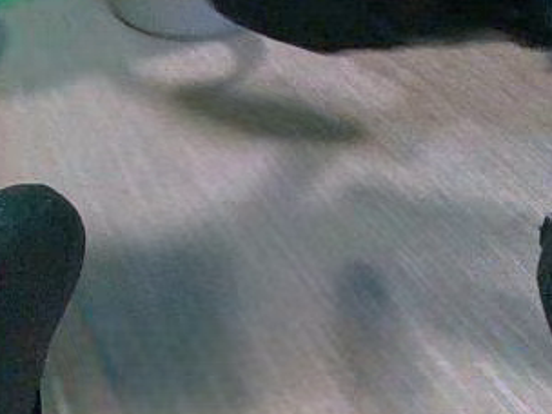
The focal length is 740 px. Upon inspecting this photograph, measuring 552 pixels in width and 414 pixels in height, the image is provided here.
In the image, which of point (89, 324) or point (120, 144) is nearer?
point (89, 324)

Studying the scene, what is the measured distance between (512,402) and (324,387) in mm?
45

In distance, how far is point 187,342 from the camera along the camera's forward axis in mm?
197

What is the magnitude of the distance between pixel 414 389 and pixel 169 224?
0.088 m

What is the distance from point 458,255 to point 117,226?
102 millimetres

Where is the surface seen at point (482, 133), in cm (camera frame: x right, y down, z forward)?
(6.7, -2.4, 24.4)

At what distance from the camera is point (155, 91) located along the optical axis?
269 mm

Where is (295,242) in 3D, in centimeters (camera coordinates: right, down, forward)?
(0.5, 1.0, 21.8)

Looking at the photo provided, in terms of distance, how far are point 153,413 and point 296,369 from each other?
0.122ft

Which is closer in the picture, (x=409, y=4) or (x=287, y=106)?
(x=409, y=4)

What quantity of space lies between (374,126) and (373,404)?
10.1 cm

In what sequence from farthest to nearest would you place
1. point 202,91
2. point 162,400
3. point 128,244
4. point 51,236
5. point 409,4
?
point 202,91
point 128,244
point 162,400
point 409,4
point 51,236

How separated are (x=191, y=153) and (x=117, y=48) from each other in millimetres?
71

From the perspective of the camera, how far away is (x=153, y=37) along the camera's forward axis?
29.2cm

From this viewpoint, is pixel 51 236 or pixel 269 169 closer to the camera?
pixel 51 236

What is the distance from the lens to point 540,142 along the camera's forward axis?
238mm

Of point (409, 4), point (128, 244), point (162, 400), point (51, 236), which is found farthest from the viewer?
point (128, 244)

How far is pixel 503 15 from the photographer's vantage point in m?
0.151

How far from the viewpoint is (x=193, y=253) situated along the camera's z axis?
21.8 centimetres

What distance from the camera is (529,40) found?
0.501 ft

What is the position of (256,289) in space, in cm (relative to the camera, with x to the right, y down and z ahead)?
(-0.5, 2.3, 20.7)

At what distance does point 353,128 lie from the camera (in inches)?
9.82

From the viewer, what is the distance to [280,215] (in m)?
0.226
